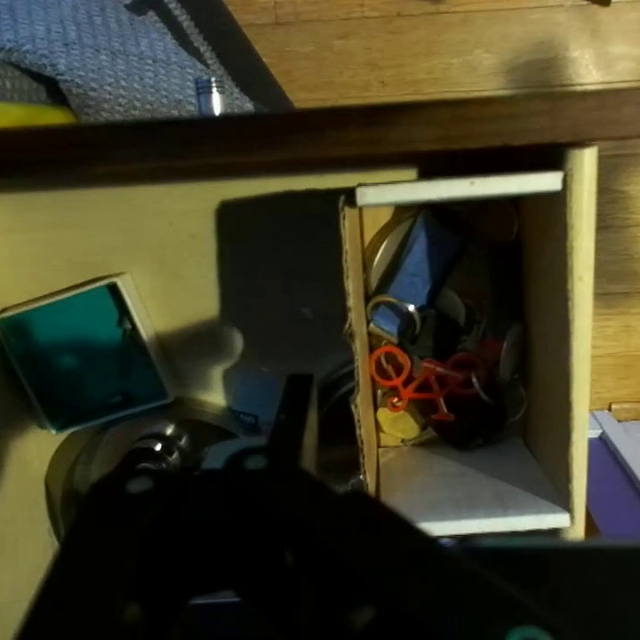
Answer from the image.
The teal-topped box is approximately 0.07 m in width.
